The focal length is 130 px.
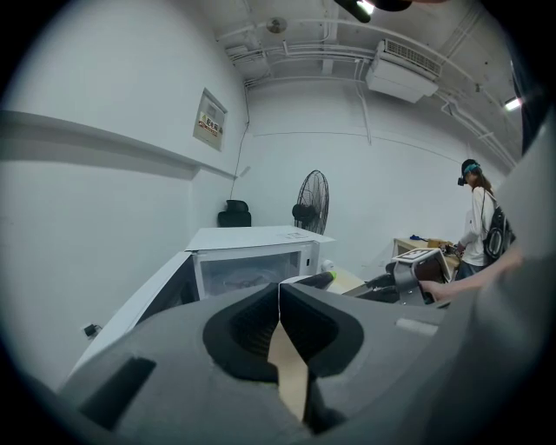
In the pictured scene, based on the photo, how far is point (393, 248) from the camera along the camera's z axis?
1506 mm

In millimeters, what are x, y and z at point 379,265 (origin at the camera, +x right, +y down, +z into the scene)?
(1452, 662, 1565)

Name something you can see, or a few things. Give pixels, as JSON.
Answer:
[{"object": "person", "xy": [475, 222]}]

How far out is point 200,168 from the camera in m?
1.105

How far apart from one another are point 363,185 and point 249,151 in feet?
5.278

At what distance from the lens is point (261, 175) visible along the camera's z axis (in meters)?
1.736

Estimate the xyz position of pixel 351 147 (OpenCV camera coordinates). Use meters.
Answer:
(0.972, -0.965, 1.489)

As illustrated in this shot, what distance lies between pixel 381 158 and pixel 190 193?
2349mm

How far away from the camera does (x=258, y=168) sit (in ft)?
5.690

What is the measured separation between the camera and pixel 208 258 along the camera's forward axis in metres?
0.279

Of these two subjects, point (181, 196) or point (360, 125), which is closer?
point (181, 196)

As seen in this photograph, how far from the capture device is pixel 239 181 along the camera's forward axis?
68.95 inches

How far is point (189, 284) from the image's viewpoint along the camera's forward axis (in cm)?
22.5

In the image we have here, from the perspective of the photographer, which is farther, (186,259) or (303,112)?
(303,112)

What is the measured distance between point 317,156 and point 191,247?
5.722ft

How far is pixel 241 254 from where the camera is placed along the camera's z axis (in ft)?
1.017

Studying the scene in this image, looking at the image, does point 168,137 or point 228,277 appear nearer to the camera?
point 228,277

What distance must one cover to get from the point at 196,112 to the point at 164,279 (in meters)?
1.352
